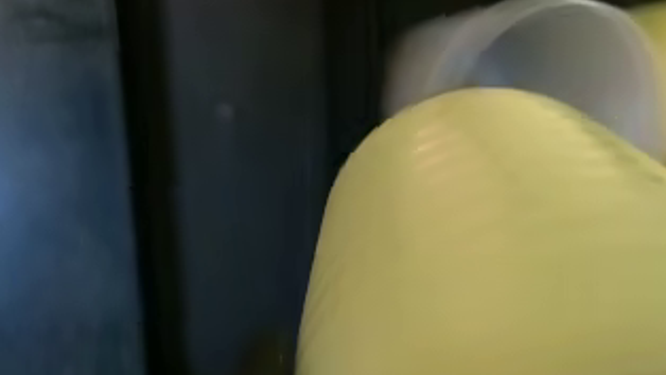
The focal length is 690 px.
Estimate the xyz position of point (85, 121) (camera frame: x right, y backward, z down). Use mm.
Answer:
(-91, -244, -24)

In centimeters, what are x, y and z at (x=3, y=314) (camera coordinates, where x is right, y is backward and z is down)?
(-12.6, -25.3, 4.9)

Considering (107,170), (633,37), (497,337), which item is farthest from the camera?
(107,170)

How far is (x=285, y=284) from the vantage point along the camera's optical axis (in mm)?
282

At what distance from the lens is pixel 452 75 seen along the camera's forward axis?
18.9 cm

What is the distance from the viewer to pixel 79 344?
0.869ft

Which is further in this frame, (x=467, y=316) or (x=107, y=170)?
(x=107, y=170)

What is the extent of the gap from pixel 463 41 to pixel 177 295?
0.152m

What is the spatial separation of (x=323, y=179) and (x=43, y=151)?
0.353ft

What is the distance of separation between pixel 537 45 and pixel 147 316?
0.175m

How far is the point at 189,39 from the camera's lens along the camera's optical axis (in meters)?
0.247

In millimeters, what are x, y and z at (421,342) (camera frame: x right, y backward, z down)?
(8, -68, 15)

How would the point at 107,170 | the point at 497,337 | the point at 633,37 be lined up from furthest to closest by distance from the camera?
the point at 107,170, the point at 633,37, the point at 497,337

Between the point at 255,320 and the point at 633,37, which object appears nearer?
the point at 633,37

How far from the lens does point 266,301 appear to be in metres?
0.282

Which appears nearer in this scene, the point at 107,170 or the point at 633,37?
the point at 633,37

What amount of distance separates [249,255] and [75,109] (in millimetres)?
89

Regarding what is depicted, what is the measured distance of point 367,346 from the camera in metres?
0.072

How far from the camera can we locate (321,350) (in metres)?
0.078

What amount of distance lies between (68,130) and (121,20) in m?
0.045

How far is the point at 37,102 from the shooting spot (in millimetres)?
237

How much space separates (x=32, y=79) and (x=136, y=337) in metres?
0.109

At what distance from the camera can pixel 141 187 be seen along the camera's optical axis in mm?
256
